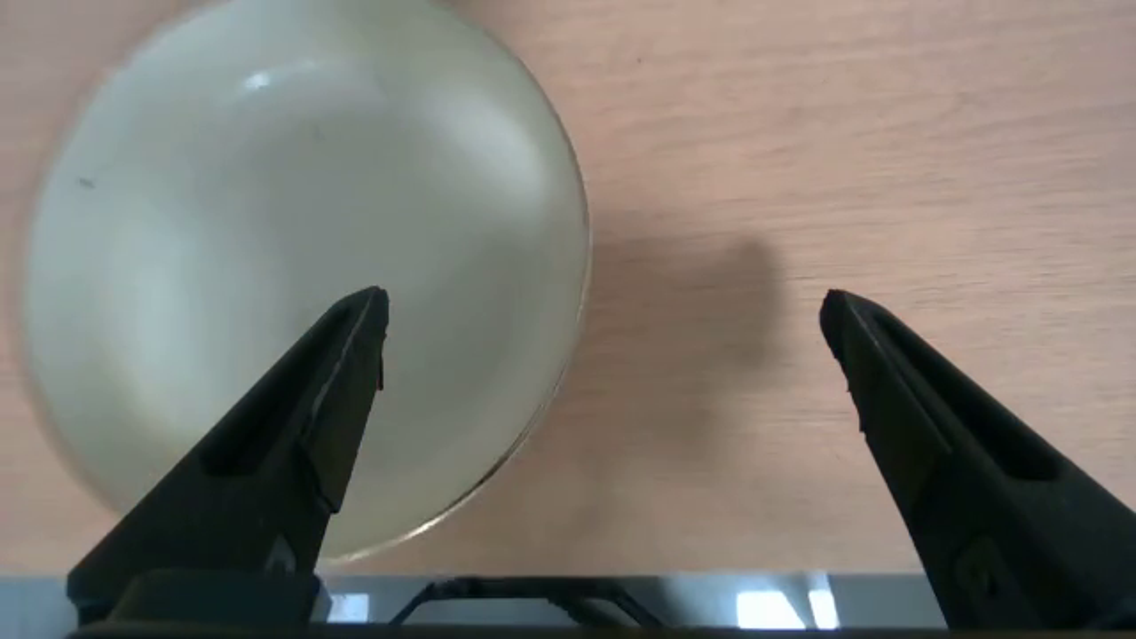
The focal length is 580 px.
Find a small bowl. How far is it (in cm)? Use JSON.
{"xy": [304, 304], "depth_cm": 16.4}
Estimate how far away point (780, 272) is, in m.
0.154
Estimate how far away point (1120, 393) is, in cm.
14.0
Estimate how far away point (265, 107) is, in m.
0.170
